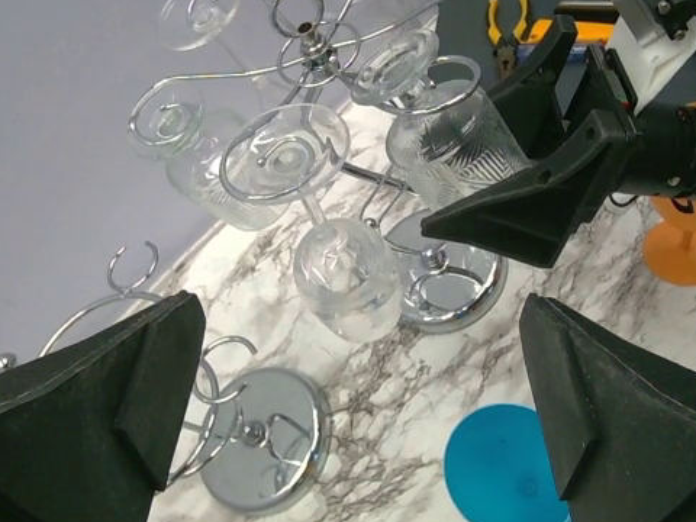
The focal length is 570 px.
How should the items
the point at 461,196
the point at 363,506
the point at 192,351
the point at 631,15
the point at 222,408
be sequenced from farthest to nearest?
the point at 222,408
the point at 363,506
the point at 461,196
the point at 631,15
the point at 192,351

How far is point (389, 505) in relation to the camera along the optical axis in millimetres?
530

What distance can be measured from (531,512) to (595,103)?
292 mm

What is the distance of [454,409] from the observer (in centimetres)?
54.6

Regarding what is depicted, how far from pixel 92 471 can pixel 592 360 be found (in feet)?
0.29

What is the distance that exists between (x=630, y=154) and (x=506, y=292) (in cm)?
32.8

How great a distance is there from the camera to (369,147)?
747 millimetres

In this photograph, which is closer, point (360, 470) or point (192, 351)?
point (192, 351)

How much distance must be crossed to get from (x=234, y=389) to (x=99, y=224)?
0.848ft

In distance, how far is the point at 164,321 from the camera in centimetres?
13.0

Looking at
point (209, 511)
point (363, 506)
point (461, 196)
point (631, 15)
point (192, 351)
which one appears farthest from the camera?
point (209, 511)

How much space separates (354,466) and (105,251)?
1.325ft

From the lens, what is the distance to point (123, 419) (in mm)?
111

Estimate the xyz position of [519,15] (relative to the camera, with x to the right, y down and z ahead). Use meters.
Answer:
(0.216, -0.310, 0.689)

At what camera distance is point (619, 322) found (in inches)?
20.57

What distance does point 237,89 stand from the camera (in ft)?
2.30

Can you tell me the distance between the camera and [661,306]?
0.52 metres

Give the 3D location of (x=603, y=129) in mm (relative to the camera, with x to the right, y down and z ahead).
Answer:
(121, -62, 259)

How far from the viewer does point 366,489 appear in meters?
0.54

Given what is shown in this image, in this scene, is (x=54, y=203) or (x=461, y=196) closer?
(x=461, y=196)

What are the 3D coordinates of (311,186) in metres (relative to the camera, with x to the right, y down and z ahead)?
(-0.019, -0.039, 0.295)

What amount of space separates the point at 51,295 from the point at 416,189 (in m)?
0.54

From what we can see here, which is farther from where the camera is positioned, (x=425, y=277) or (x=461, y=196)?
(x=425, y=277)
